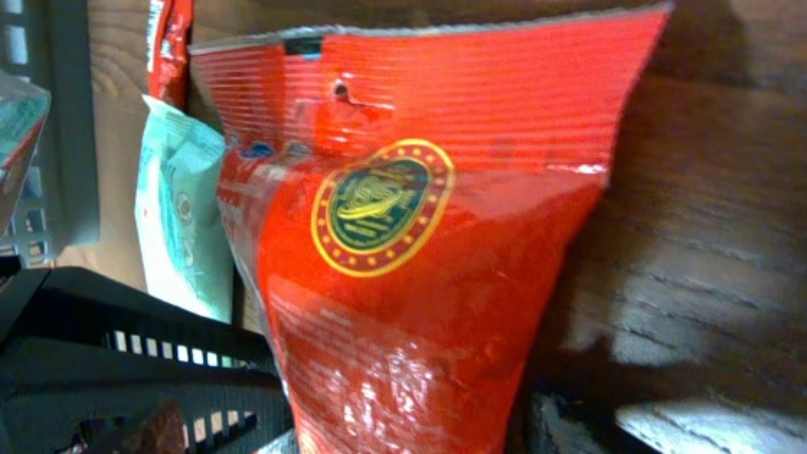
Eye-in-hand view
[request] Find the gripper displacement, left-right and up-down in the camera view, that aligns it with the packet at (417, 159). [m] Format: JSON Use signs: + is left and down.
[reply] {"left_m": -0.015, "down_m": -0.049}
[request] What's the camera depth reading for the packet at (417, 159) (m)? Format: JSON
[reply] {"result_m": 0.098}
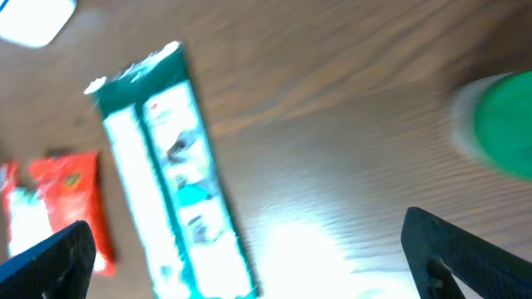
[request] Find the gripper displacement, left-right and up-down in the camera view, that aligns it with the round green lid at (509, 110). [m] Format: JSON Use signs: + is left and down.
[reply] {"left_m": -0.155, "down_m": -0.008}
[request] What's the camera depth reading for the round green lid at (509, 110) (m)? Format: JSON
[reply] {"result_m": 0.174}
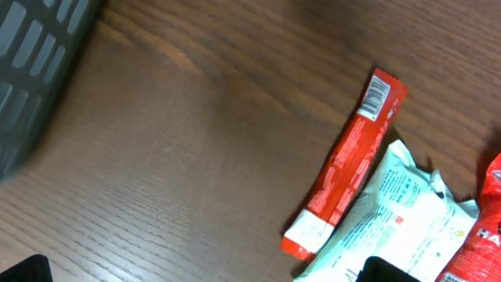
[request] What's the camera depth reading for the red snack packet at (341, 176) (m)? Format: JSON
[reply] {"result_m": 0.268}
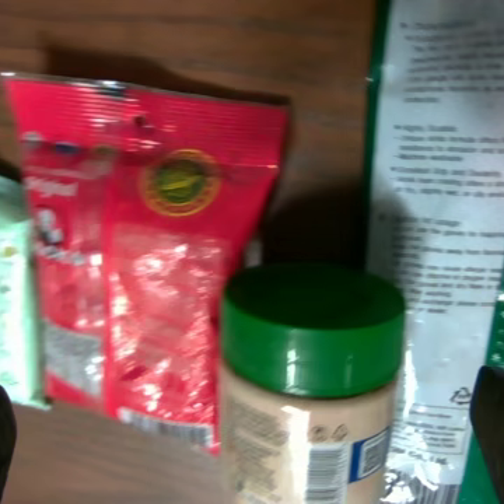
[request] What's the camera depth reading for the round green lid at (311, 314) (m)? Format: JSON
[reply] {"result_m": 0.147}
